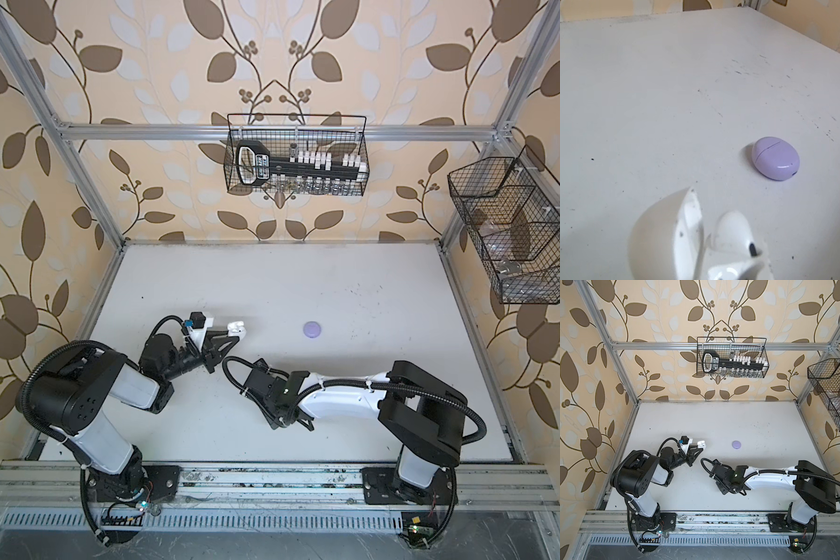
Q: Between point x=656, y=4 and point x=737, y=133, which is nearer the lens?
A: point x=737, y=133
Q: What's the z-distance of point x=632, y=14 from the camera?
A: 23.7 inches
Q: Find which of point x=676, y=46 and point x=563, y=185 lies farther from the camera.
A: point x=676, y=46
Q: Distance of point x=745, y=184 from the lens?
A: 11.7 inches
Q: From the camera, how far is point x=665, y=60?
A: 18.0 inches
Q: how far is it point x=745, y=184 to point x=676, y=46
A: 11.1 inches
